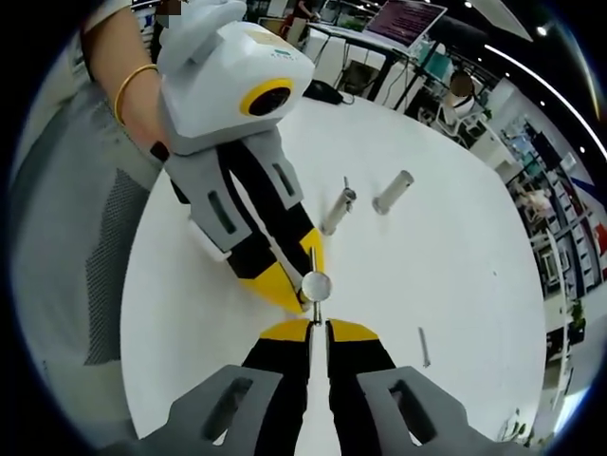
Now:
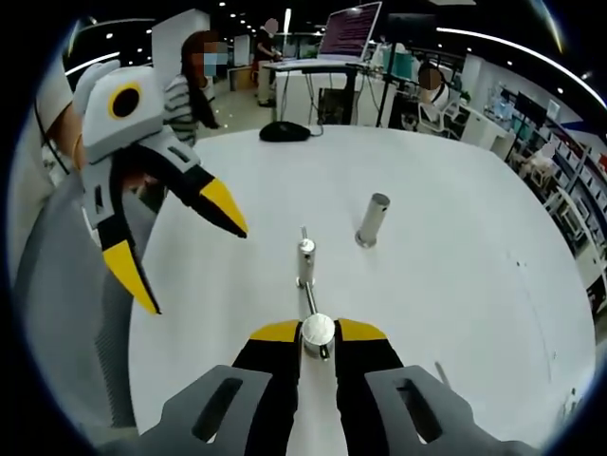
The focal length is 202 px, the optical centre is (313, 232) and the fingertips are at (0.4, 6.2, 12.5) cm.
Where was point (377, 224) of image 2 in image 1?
[395, 197]
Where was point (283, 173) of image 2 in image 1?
[315, 128]
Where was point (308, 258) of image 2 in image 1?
[349, 205]
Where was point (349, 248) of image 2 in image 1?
[366, 209]
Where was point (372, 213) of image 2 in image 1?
[395, 185]
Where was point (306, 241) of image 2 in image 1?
[351, 190]
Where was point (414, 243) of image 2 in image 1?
[418, 224]
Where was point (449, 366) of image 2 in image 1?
[431, 339]
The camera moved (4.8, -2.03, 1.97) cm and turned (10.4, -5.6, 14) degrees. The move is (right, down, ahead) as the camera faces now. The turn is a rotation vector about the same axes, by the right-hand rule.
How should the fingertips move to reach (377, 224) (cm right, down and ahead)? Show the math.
Same point in image 1: (395, 197)
Lens distortion: too large to triangulate
Estimated depth ≈ 20.4 cm
Right of the camera ≈ 6.8 cm
Down from the camera ≈ -0.8 cm
Offset = (right, down, depth) - fingertips = (6.8, -0.8, 20.4) - (0.4, 6.2, 12.5) = (6.4, -7.0, 7.9) cm
Between the fingers? no
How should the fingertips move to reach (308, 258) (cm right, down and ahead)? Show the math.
Same point in image 1: (349, 205)
Lens distortion: small
Without the rotation = (349, 205) rotated by (-10.4, 5.6, -14) degrees = (366, 231)
Parallax in x = 366 - 308 = 58 px
Pixels from centre = 366 - 313 = 53 px
Depth = (focal length · move right - pixels from centre · move ahead) / parallax = (202 · 4.8 - 53 · 1.97) / 58 = (969.6 - 104.41) / 58 = 865.19 / 58 = 14.9 cm
Right of the camera = (x - centre x) · depth / focal length = (308 - 313) · 14.9 / 202 = -0.4 cm
Down from the camera = (y - centre y) · depth / focal length = (258 - 232) · 14.9 / 202 = 1.9 cm
Offset = (right, down, depth) - fingertips = (-0.4, 1.9, 14.9) - (0.4, 6.2, 12.5) = (-0.8, -4.3, 2.4) cm
Between the fingers? no
